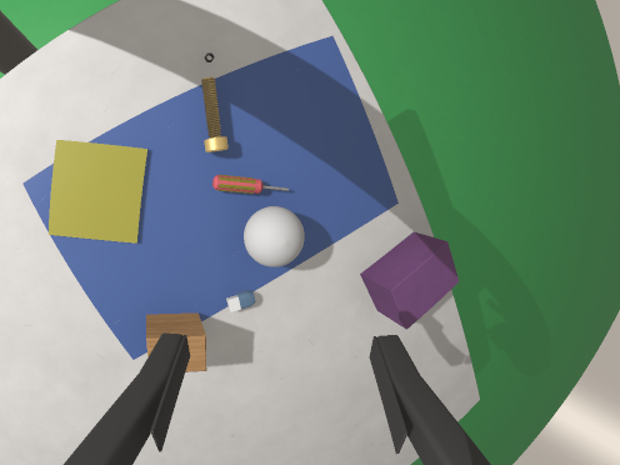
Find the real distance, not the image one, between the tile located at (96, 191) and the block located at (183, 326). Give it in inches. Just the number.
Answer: 6.8
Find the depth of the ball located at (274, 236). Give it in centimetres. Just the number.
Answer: 35.4
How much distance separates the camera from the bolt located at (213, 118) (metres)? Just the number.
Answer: 0.351
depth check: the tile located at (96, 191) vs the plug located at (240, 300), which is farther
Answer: plug
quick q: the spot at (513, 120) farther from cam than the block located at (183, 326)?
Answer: Yep
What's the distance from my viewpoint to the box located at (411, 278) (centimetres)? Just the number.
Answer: 43.3
